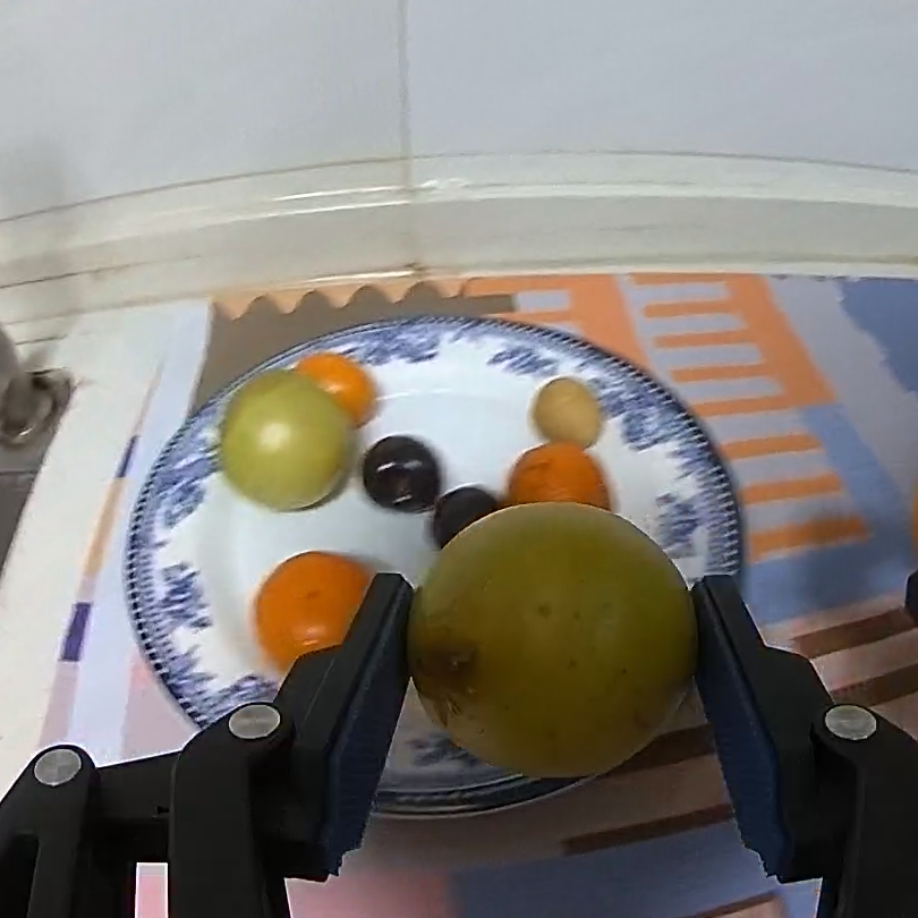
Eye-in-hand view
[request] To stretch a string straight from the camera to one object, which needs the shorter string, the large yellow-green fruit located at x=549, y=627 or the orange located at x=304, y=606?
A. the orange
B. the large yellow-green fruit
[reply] B. the large yellow-green fruit
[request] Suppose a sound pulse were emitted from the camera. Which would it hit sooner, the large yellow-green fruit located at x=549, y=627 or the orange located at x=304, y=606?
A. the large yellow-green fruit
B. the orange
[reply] A. the large yellow-green fruit
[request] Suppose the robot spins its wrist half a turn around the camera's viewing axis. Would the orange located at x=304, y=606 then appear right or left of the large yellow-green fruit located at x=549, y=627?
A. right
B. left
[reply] A. right
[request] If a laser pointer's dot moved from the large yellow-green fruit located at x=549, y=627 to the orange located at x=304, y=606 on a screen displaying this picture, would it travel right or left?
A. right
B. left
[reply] B. left
